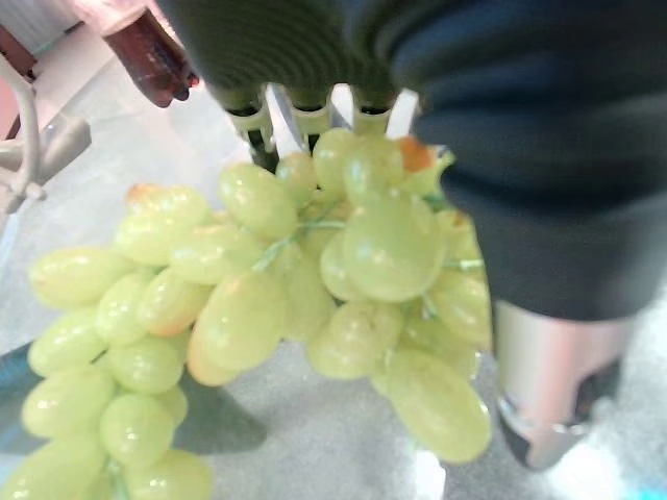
1. Let me check the distance from point (313, 285) to point (350, 274). Answer in cm. Digits only.
2.3
2. Any idea how far point (446, 196) is from point (121, 457) in cm? Digits only.
12.9
3. Nearer to camera: point (446, 196), or point (313, 285)?
point (446, 196)
4. Judging from the image, how far is point (375, 22) from point (197, 481) in cm? Digits only.
14.5
